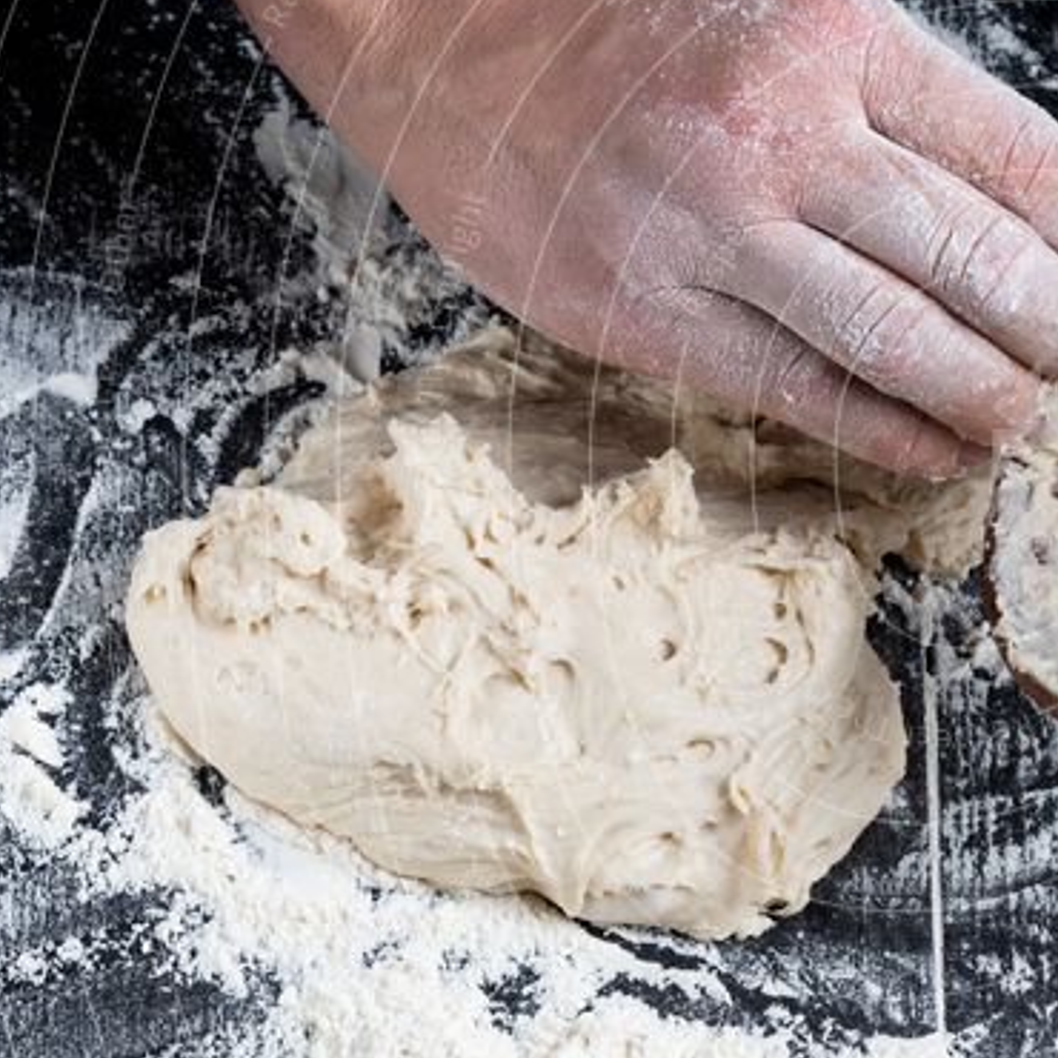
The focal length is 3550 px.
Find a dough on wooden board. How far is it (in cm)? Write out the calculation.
Pixel: (550, 641)
Endpoints: (132, 596), (887, 676)
Apparent span = √((887 - 132)² + (676 - 596)²) = 759 px
Real span ≈ 17.3 cm
Depth = focal length × real span / apparent span = 3550 × 17.3 / 759 = 80.9 cm
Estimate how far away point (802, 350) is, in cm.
78.2
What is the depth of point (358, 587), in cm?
80.0
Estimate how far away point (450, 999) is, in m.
0.815
